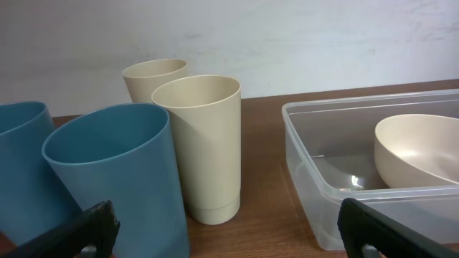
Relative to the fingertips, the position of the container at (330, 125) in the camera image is higher.
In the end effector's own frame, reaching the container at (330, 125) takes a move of 156 millimeters to the right, 81 millimeters down and 258 millimeters forward.
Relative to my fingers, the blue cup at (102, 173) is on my left.
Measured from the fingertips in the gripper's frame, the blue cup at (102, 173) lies 88 millimeters to the left, 25 millimeters down and 59 millimeters forward.
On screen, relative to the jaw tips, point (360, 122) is higher.
